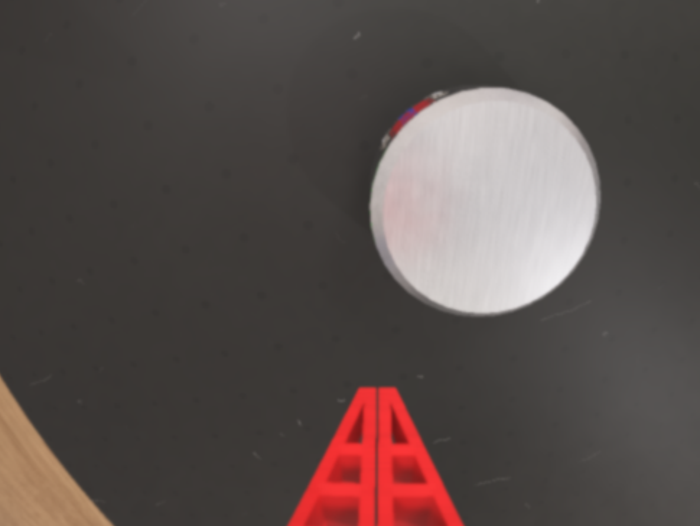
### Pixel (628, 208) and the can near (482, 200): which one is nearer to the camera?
The can near (482, 200).

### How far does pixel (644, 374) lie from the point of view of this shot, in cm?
21.4 cm.

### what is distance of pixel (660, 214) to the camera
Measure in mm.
174 mm.

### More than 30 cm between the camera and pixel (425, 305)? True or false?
False.

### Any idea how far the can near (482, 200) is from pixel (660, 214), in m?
0.109 m.

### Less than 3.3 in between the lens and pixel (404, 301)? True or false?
False.

